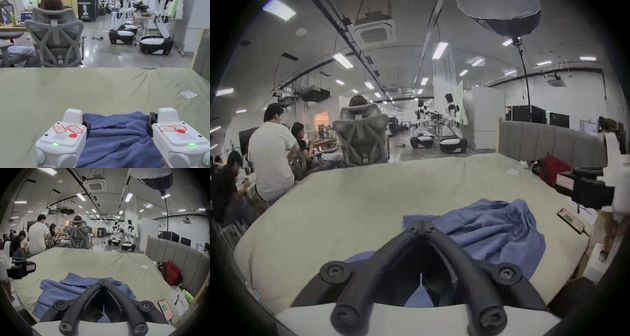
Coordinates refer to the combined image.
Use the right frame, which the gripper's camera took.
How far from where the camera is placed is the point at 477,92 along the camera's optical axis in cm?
257.5

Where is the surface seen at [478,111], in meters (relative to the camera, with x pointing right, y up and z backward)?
(1.513, 1.475, -2.760)

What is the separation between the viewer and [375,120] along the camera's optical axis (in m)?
0.978

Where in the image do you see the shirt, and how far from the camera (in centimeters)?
(494,227), 29.1 centimeters

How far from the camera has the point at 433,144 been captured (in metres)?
3.993

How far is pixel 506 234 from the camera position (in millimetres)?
268

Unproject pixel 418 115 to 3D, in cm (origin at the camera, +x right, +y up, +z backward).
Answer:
(-7.2, 163.9, -360.0)

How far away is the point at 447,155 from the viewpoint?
9.697 feet

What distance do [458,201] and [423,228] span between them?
0.435 meters

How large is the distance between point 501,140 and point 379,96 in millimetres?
7580

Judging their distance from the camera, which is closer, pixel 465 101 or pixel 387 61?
pixel 465 101

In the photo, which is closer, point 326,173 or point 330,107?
point 326,173

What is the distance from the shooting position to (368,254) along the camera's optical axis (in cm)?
26.4

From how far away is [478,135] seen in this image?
2.999 metres

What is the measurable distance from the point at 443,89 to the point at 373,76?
3.656 meters

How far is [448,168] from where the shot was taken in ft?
2.816

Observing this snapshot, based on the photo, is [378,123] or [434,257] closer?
[434,257]

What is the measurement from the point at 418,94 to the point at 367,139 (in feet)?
23.129
